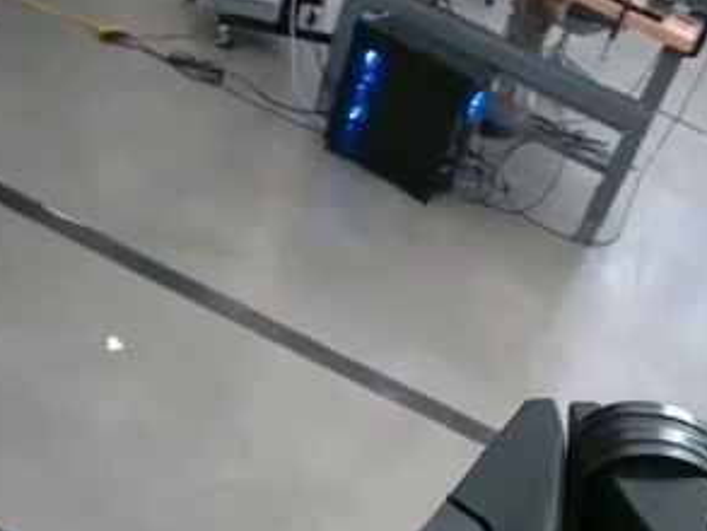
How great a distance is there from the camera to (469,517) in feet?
0.226

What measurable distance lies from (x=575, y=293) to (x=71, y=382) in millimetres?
1607

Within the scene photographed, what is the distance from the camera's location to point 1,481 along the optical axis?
1477mm

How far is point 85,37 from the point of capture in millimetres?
3122

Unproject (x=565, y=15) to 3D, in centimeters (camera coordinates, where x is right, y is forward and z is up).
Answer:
(79.9, 286.7, 94.1)

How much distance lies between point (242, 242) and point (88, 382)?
0.701 metres

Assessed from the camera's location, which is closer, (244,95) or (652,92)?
(652,92)

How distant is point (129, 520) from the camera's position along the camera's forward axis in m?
1.463

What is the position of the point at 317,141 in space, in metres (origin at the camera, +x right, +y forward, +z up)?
(-0.118, 2.989, 0.460)

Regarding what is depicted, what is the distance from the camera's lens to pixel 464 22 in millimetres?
2758

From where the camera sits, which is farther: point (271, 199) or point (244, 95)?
point (244, 95)

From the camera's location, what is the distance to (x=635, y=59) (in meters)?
3.025

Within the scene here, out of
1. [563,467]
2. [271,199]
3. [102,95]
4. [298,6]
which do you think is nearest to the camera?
[563,467]

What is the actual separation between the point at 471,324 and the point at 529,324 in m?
0.212

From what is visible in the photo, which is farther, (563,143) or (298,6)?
(298,6)

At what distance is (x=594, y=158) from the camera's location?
2.902m

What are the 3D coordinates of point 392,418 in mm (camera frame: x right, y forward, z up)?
(97, 1846, -361)

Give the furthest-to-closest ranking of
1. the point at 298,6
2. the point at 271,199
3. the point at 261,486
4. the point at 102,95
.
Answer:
the point at 298,6, the point at 102,95, the point at 271,199, the point at 261,486

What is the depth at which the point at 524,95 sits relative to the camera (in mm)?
2895

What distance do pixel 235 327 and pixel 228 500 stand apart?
0.528 meters

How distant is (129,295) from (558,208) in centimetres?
175.3

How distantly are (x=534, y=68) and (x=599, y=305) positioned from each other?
0.866 meters

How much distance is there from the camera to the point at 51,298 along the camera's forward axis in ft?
6.256
